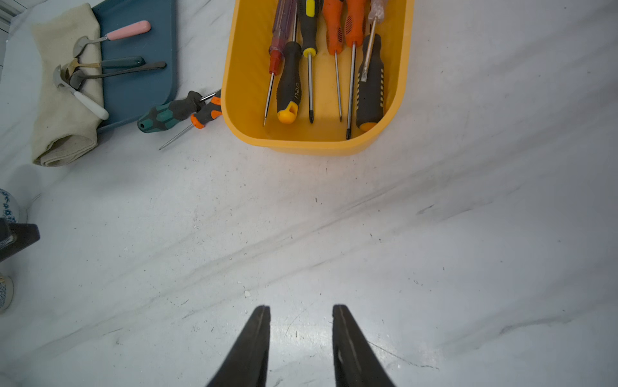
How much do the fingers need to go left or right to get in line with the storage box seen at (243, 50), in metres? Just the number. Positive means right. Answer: -0.062
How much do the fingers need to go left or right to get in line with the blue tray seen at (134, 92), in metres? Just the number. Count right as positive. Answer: -0.268
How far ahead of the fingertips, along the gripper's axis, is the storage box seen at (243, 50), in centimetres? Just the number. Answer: 20.3
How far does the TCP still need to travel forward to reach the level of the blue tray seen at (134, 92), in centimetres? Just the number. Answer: 31.0
